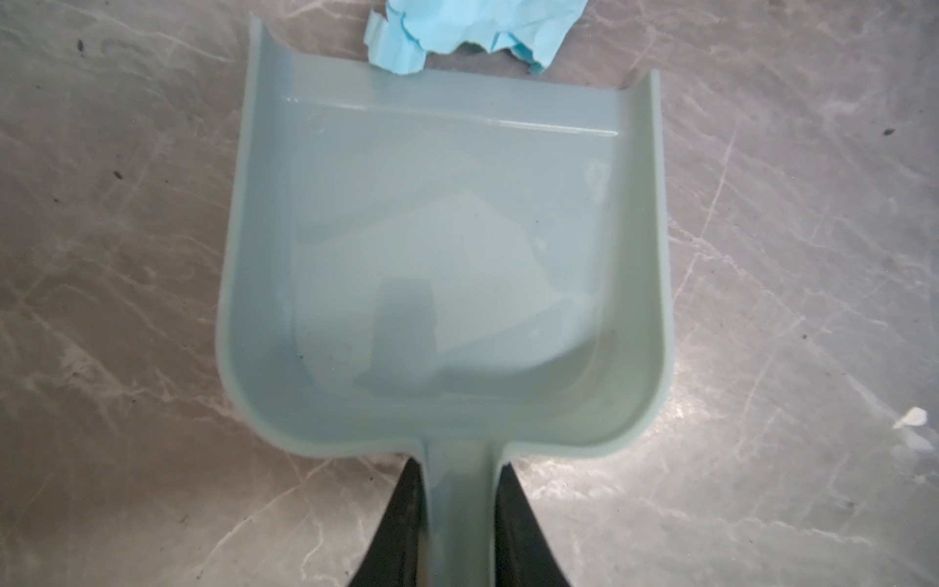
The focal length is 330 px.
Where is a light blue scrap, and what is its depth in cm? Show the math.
Location: (467, 31)
Endpoints: (364, 37), (564, 37)
Size in the image = 564 − 364 = 200 px
True size ≈ 6.8 cm
Depth = focal length × true size ÷ size in the image = 330 × 6.8 ÷ 200 = 11.2 cm
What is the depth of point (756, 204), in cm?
12.2
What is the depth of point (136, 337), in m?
0.121
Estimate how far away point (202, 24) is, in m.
0.117
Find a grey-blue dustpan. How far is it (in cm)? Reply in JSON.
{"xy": [446, 255], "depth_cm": 11.2}
